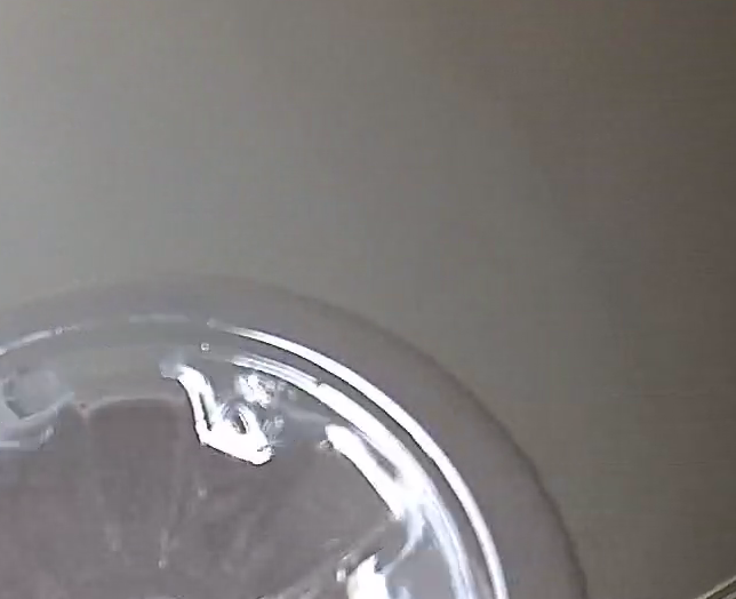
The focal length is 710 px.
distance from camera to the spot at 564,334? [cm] Depth: 133.0 centimetres.
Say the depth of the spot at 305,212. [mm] Roughly 1116 millimetres from the viewpoint.
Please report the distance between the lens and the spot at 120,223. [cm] About 105.3 centimetres from the camera.
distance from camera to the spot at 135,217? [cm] Maybe 105.5 centimetres.
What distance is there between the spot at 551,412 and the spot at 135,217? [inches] Estimated: 34.8 inches.
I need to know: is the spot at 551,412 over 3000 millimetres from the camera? no
